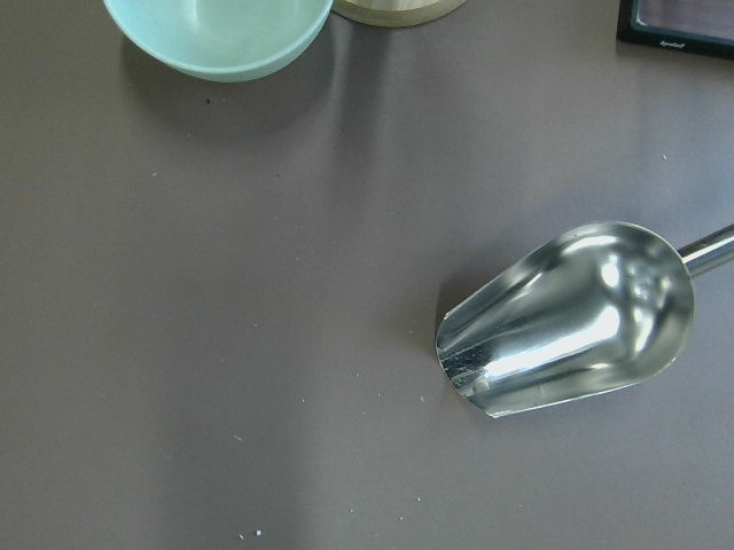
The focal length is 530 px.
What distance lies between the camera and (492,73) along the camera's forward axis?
34.7 centimetres

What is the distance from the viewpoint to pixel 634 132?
34.8 centimetres

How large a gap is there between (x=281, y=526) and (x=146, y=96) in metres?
0.285

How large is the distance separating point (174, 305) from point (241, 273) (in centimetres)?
4.6

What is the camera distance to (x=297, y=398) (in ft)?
1.097

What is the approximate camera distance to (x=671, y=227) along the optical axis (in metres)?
0.347

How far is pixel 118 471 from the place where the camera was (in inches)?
12.95

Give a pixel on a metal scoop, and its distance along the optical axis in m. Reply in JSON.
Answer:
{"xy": [574, 321], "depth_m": 0.316}

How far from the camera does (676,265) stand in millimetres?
301

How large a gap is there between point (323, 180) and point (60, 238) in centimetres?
17.0

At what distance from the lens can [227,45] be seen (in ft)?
1.108

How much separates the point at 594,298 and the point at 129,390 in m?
0.290

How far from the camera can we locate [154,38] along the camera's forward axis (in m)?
0.304

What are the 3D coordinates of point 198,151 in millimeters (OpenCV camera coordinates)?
(-108, -78, 339)

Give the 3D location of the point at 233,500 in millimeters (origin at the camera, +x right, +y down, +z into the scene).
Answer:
(-84, 142, 331)
